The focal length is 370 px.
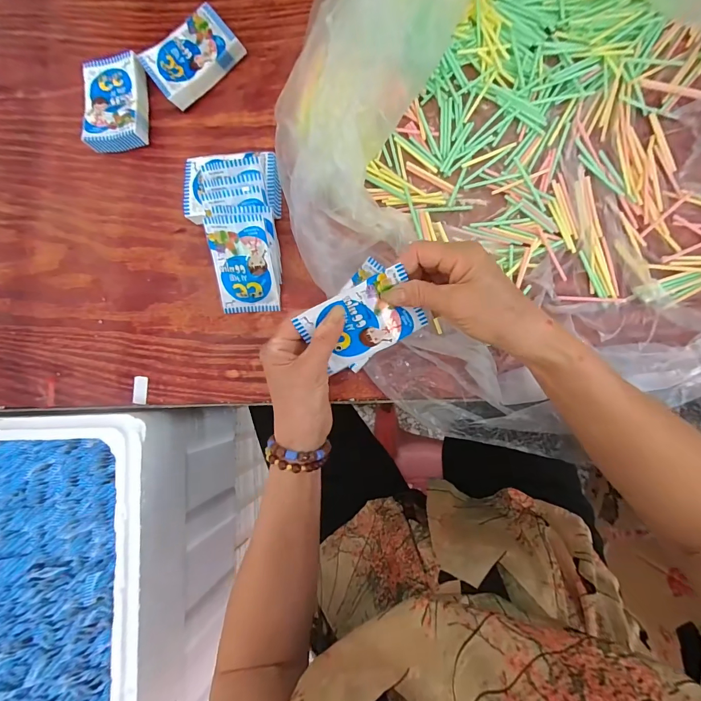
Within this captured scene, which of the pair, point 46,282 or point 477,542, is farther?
point 46,282

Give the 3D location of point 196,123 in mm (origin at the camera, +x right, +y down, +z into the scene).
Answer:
(-190, -279, 454)

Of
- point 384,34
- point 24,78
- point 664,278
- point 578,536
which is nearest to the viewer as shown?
point 384,34

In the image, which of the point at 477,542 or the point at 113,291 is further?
the point at 113,291

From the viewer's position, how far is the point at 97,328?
45.5 centimetres

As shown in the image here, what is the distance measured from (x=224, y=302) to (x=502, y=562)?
39.5 centimetres

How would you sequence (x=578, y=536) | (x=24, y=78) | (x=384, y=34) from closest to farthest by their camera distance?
(x=384, y=34)
(x=578, y=536)
(x=24, y=78)

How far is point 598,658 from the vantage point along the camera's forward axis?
0.707 feet

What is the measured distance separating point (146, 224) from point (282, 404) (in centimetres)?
31.2

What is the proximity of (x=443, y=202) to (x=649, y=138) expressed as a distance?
0.685ft

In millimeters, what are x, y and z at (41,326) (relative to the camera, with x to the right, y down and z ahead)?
(-390, -30, 466)

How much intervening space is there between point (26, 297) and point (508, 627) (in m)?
0.619

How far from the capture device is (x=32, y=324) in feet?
1.530

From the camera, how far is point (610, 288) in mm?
366

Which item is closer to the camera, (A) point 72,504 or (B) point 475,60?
(B) point 475,60

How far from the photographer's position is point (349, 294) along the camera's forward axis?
30.6 centimetres

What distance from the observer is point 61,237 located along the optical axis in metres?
0.471

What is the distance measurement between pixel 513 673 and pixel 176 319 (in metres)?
0.438

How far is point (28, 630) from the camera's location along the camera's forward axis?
21.36 inches

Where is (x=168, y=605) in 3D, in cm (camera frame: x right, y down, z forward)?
(-21.9, 30.7, 44.6)

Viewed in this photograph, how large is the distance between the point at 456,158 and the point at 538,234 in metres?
0.119

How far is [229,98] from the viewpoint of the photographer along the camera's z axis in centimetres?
44.7

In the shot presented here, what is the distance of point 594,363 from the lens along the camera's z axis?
0.266m
